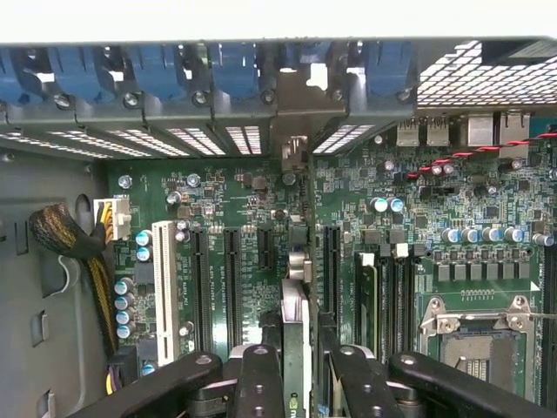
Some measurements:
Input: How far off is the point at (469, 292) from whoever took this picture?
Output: 219 mm.
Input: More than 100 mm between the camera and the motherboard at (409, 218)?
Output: Yes.
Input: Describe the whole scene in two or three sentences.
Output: The camera looks down into an open computer case with a green circuit board inside. Expansion slots, capacitors and a processor socket can be seen on the board, with a bundle of cables at the left and a red and black wire at the upper right. Dark gripper parts reach in from the bottom of the view.
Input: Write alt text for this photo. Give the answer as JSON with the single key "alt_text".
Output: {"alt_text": "A dark robot gripper reaching into an open computer case above a green motherboard"}
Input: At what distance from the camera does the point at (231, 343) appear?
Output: 214 mm.
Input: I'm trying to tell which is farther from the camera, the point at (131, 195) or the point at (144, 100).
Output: The point at (131, 195).
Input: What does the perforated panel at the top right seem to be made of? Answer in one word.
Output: Metal
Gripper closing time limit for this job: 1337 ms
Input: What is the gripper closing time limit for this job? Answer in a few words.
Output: 1337 ms
